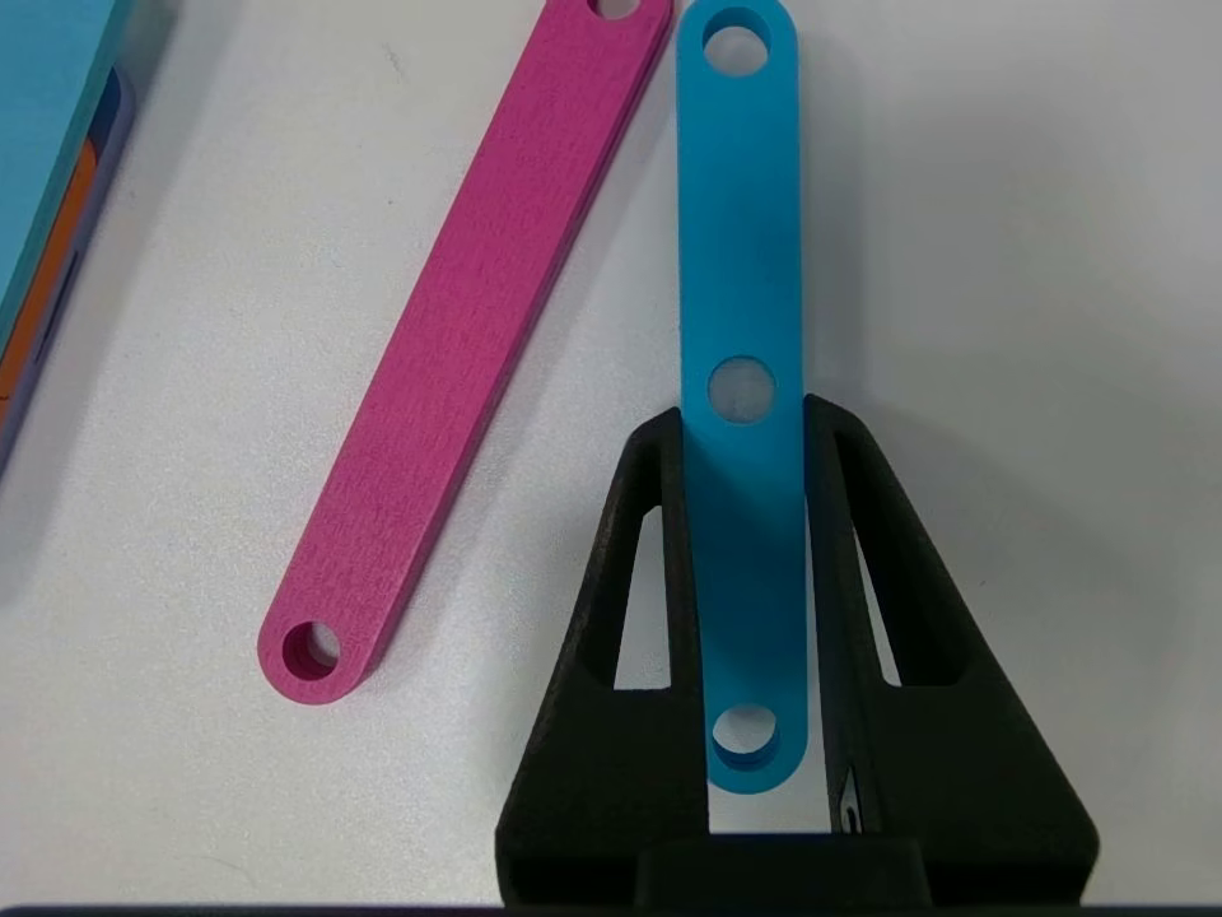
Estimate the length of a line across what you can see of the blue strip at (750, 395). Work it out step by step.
Real span ≈ 1.8 cm
Opposite edges: (683, 397), (802, 395)
Span in the image = √((802 - 683)² + (397 - 395)²) = 119 px
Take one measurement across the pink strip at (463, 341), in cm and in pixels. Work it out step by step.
Real span ≈ 1.9 cm
Opposite edges: (402, 313), (513, 364)
Span in the image = √((513 - 402)² + (364 - 313)²) = 122 px
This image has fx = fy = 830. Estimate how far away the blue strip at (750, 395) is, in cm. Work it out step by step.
Depth = focal length × real span / span in the image = 830 × 1.8 / 119 = 12.6 cm
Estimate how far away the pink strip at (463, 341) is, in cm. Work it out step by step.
Depth = focal length × real span / span in the image = 830 × 1.9 / 122 = 12.9 cm
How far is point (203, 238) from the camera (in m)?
0.136
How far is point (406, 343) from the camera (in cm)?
12.8
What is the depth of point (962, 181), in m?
0.133
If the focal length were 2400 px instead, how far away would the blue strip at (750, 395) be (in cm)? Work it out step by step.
Depth = focal length × real span / span in the image = 2400 × 1.8 / 119 = 36.3 cm
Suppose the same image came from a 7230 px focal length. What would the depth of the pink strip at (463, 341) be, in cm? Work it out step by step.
Depth = focal length × real span / span in the image = 7230 × 1.9 / 122 = 112.6 cm
